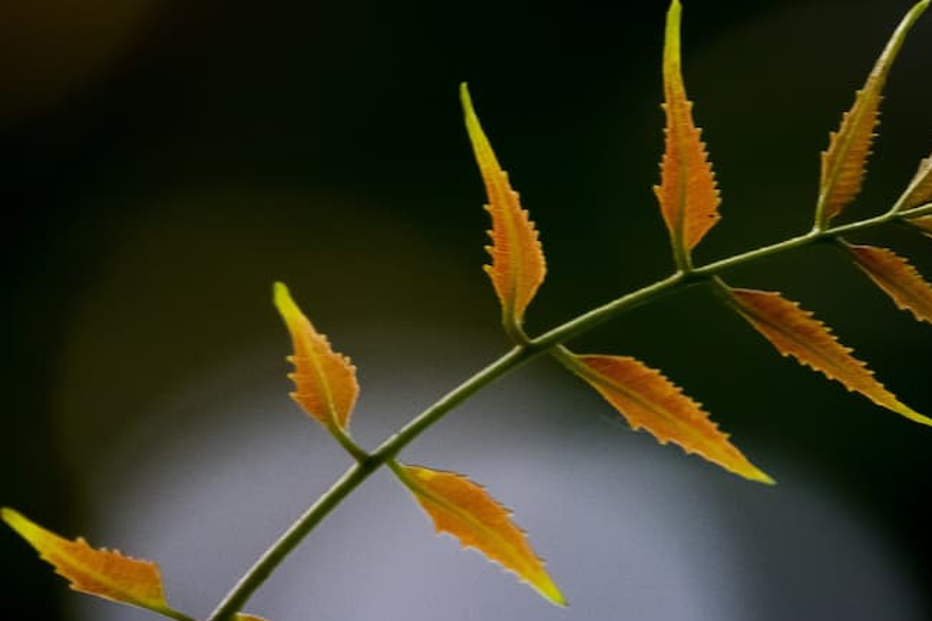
Looking at this photo, what's the depth of the orange leaflet at pixel [506, 230] in millimetres? Leave out the unit.
226

From the camera, how far is the thin stalk in millimetres? Leave out the unit.
219

From this vantage point, how far off is pixel [719, 281] in millimetres? Leave out the unit.
230

Give me the depth of pixel [509, 238]. In millimetres, please. Leave out the unit.
227

How much distance separates the camera from pixel [125, 577] in millimetres? Leave out the unit.
220

Give me the depth of pixel [716, 280]. In millimetres, please. Leave out the unit.
229

